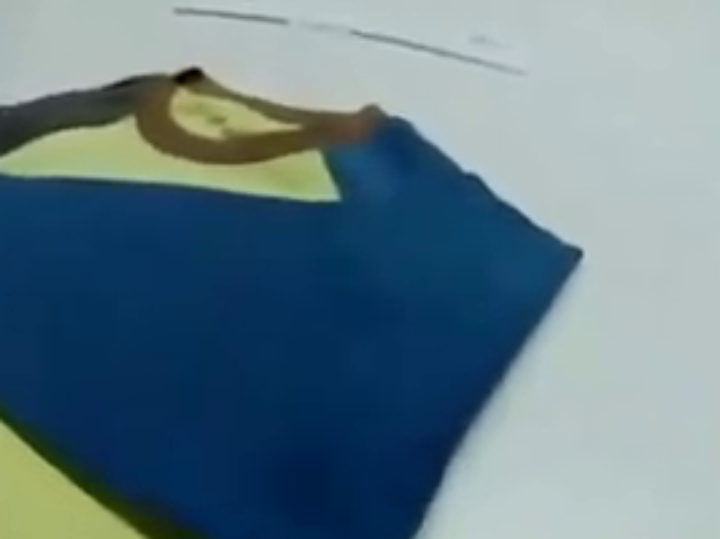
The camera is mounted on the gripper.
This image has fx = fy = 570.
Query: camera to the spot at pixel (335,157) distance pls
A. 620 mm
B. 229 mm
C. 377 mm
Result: B.
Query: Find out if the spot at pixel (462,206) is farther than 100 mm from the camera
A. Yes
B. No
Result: A.
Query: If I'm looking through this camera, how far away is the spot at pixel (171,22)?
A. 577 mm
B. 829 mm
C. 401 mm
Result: C.
